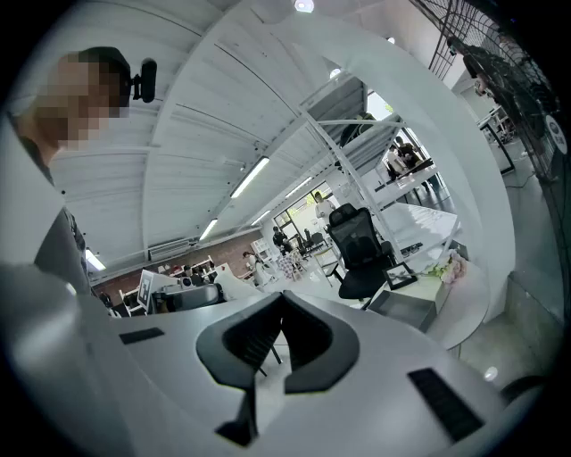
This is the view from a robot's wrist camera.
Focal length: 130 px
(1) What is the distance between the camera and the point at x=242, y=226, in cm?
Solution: Along the camera's viewing axis, the point at x=242, y=226 is 510.8 cm out.
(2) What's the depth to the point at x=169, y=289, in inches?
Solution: The point at x=169, y=289 has a depth from the camera of 6.9 in.
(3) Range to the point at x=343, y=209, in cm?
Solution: The point at x=343, y=209 lies at roughly 142.9 cm from the camera.
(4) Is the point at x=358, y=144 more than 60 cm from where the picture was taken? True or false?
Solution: True
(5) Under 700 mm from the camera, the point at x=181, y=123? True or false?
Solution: False
